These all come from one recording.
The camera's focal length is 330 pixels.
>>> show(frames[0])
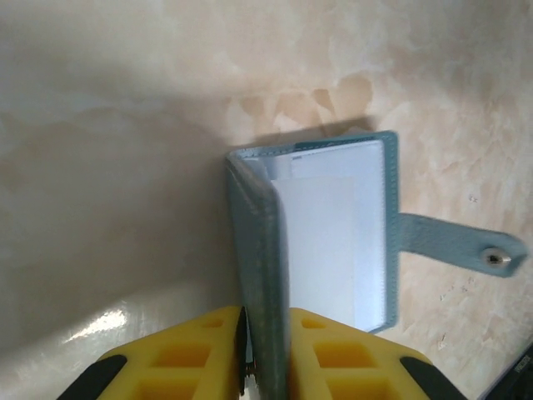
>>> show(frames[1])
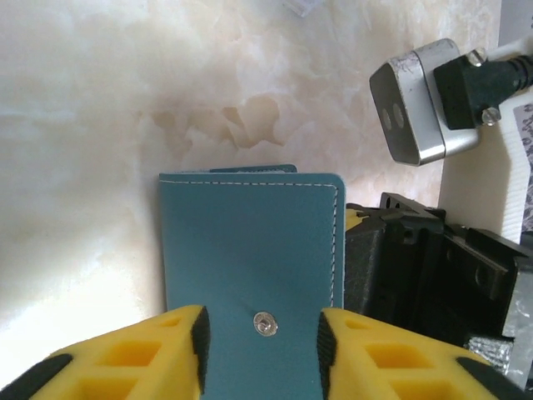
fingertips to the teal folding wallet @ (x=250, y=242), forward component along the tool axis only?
20 mm
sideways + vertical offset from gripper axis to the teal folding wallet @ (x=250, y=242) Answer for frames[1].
left by 4 mm / up by 14 mm
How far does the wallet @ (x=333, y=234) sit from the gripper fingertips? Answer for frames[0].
64 mm
